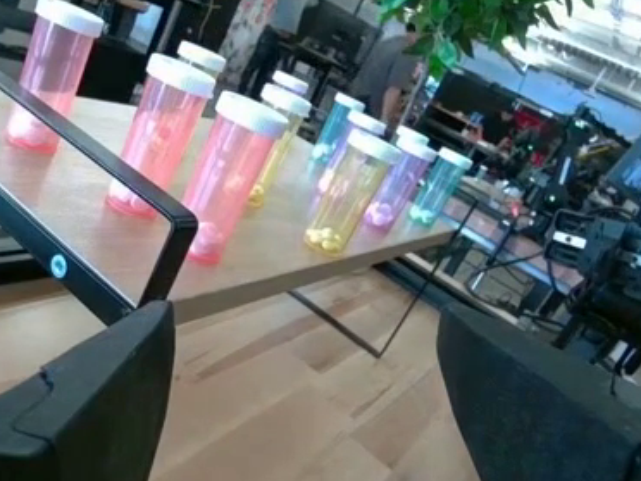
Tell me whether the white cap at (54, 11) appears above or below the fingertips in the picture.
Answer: Above.
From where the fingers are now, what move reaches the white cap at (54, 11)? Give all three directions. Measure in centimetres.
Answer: 9.7cm left, 6.3cm up and 14.4cm forward.
